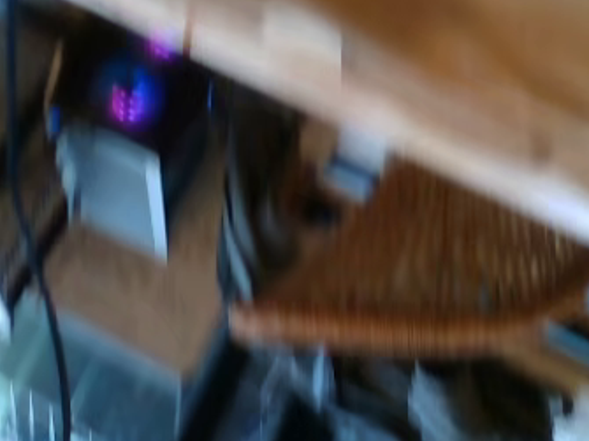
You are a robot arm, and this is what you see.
Question: Give me the range from the camera to pixel (283, 419).
[A] 1.7 m [B] 2.6 m
Answer: B

Question: In this picture, how far from the camera is pixel (71, 148)?
[A] 2.0 m [B] 3.8 m
Answer: A

Question: Give the depth of pixel (171, 376) relative to the camera.
[A] 8.1 m [B] 4.6 m [C] 2.6 m [D] 14.2 m
Answer: C

Question: If I drew a straight line from pixel (71, 148) to pixel (517, 185), how long would it be?
[A] 0.9 m [B] 1.3 m [C] 0.6 m
Answer: B

